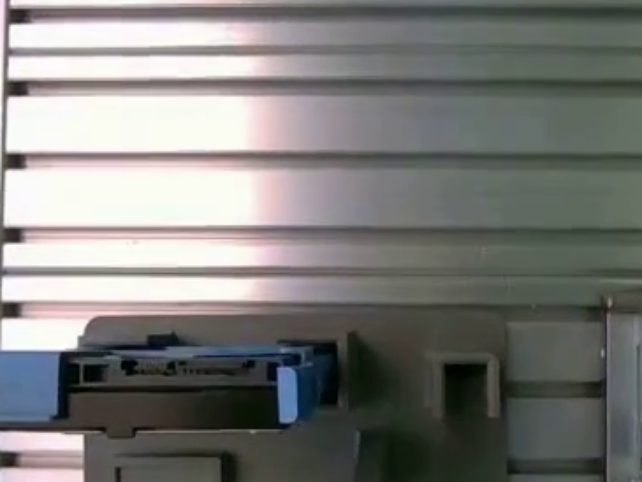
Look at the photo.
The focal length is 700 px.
Looking at this photo, what's the depth of the spot at pixel x=285, y=264?
A: 36.9cm B: 79.2cm
=> A: 36.9cm
How far is the disk at pixel x=148, y=384 from where the picture was taken?
A: 44.8cm B: 21.3cm
=> B: 21.3cm
Camera distance of the spot at pixel x=430, y=143?
A: 9.6cm B: 36.9cm C: 18.8cm D: 4.9cm
=> B: 36.9cm
Find the distance between the disk at pixel x=148, y=384 and the spot at pixel x=285, y=264.
A: 51.3cm B: 28.9cm C: 16.3cm
=> C: 16.3cm
Based on this photo, what's the distance between the spot at pixel x=430, y=143 and the spot at pixel x=386, y=273?
A: 7.2cm B: 4.7cm
=> A: 7.2cm
How far apart, point to point, are the spot at pixel x=321, y=312 and the spot at pixel x=250, y=438?
A: 17.1cm B: 4.9cm C: 11.2cm D: 7.4cm
=> D: 7.4cm
Depth estimate for the spot at pixel x=505, y=261, please.
A: 16.7cm B: 35.8cm C: 76.7cm
=> B: 35.8cm
Is the spot at pixel x=321, y=312 in excess of 58cm from the lens?
A: No B: Yes
=> A: No
